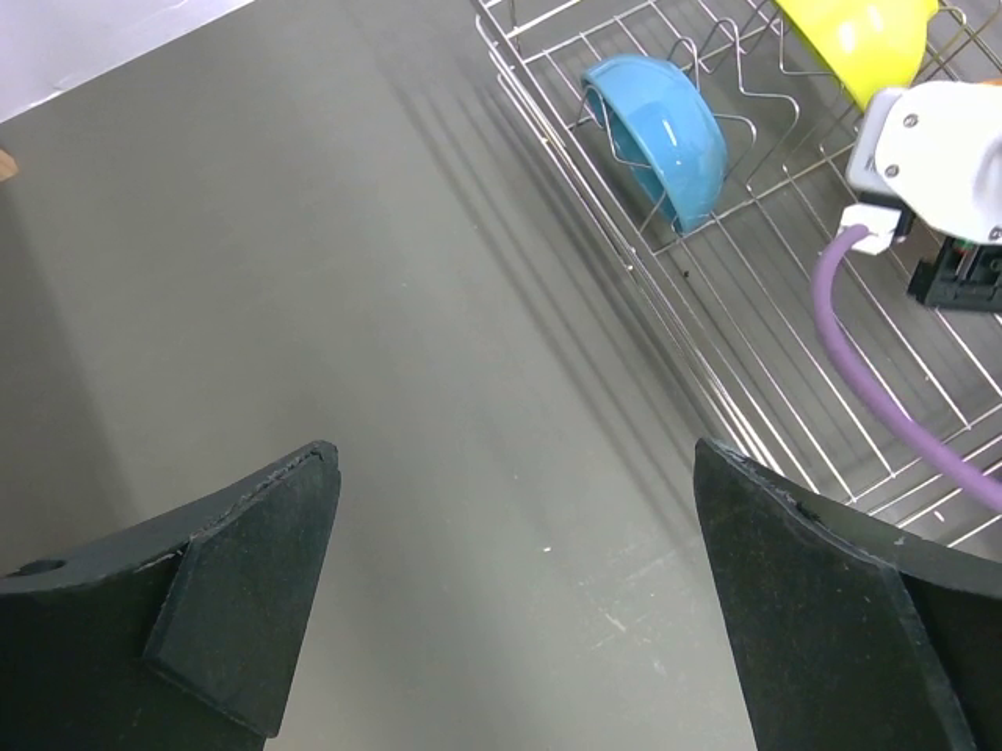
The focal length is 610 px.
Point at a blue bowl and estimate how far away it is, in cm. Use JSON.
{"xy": [663, 125], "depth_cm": 32.9}
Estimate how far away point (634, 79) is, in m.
0.34
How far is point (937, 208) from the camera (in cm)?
24.5
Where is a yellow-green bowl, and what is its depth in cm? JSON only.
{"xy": [871, 39], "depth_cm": 34.0}
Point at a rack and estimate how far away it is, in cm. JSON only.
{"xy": [725, 290], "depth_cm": 41.8}
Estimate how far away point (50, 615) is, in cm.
5.9
